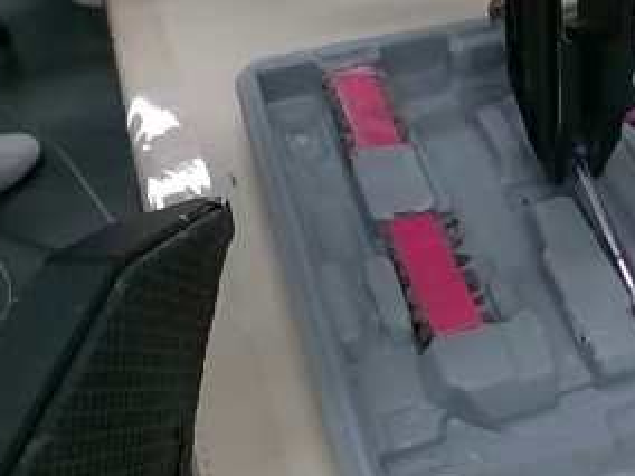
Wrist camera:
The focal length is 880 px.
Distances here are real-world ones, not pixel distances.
Input: From the point at (141,278), how far is the point at (349,86)? Tell me briefly.
Output: roughly 26.4 cm
Input: Check: the point at (349,86) nearer than 50 cm to camera?
Output: Yes
Input: what is distance of the point at (211,298) to the camera
Tell me briefly.
Output: It's 10.3 cm away.
Input: which of the point at (381,454) and the point at (477,162) does the camera see from farther away
Tell me briefly.
Output: The point at (477,162).
